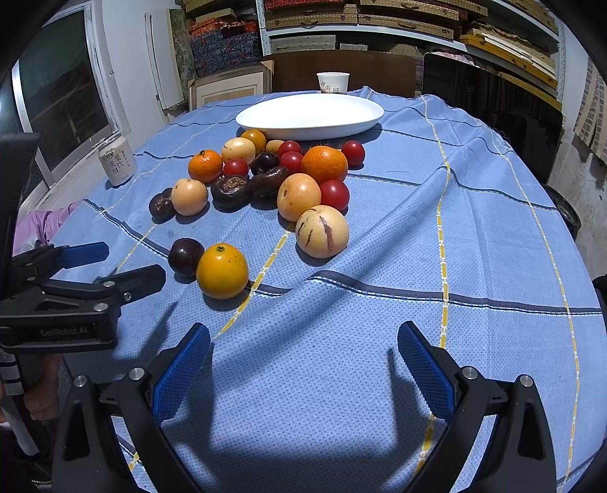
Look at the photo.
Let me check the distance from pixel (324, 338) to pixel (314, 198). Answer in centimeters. The distance is about 10.8 cm.
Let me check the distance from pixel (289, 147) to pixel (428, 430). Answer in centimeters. The distance is about 29.2 cm.
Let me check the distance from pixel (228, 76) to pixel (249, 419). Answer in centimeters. The distance is about 166.2 cm.
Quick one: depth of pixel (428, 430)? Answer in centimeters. It's roughly 9.0 cm from the lens.
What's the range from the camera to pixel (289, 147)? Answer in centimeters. Roughly 25.2 cm.
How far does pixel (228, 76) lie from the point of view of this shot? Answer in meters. About 1.092 m from the camera.
